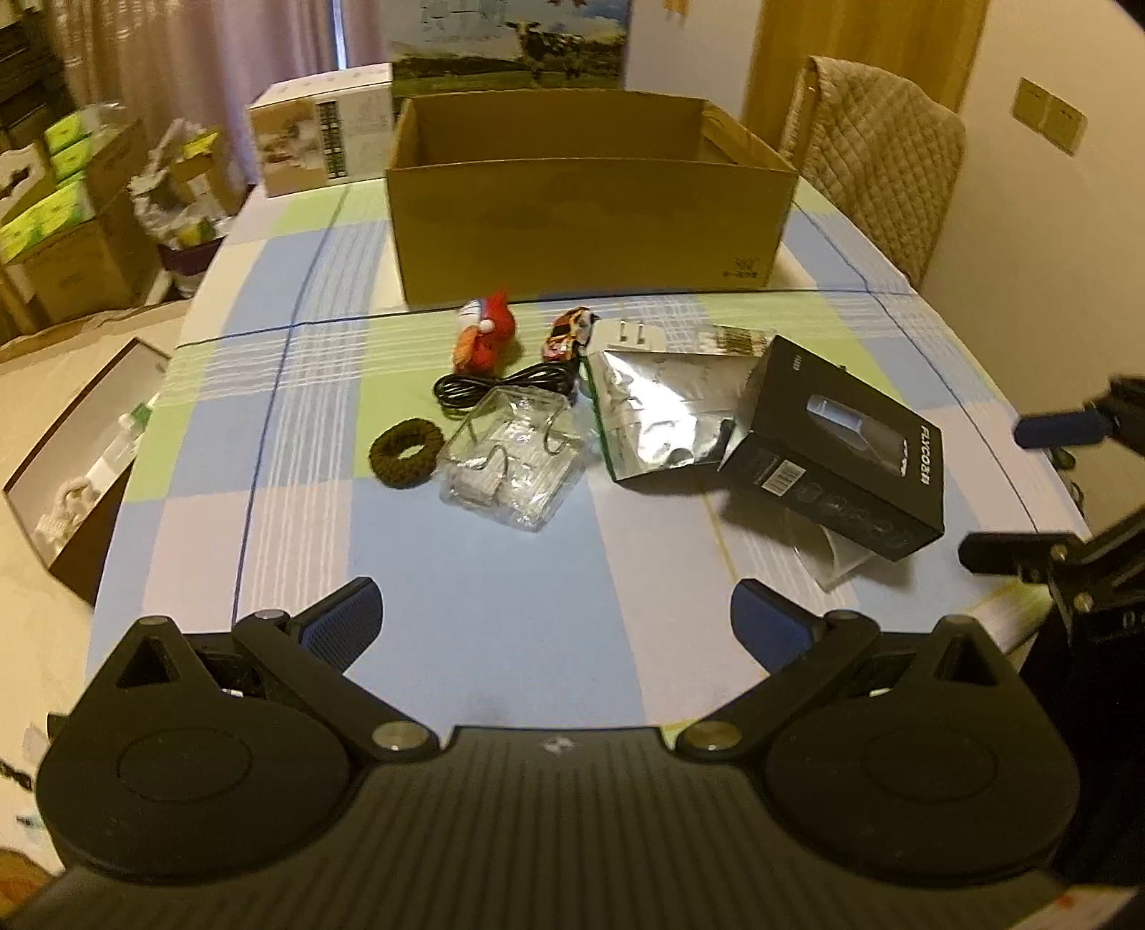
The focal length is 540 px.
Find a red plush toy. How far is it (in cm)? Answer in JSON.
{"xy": [486, 321], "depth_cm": 35.8}
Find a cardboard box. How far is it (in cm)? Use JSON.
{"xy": [534, 195], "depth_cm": 36.6}
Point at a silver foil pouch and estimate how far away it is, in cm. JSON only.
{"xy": [665, 408], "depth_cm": 31.5}
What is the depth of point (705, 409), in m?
0.312
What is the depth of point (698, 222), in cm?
40.6
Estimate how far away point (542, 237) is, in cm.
39.8
